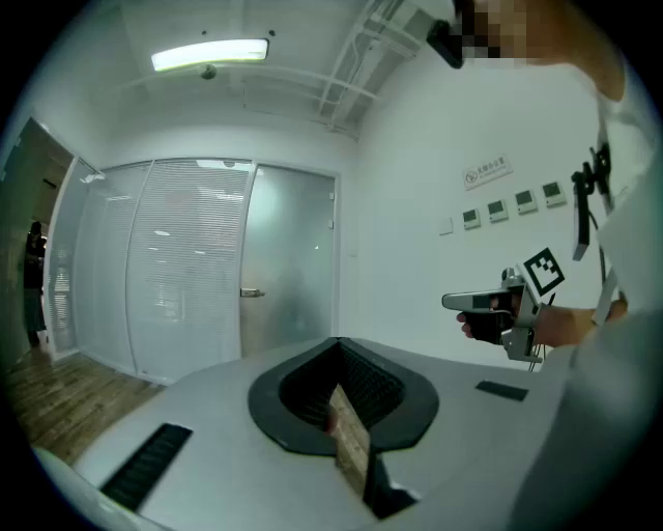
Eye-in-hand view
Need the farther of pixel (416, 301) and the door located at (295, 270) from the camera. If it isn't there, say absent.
door located at (295, 270)
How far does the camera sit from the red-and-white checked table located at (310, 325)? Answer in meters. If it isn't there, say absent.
absent
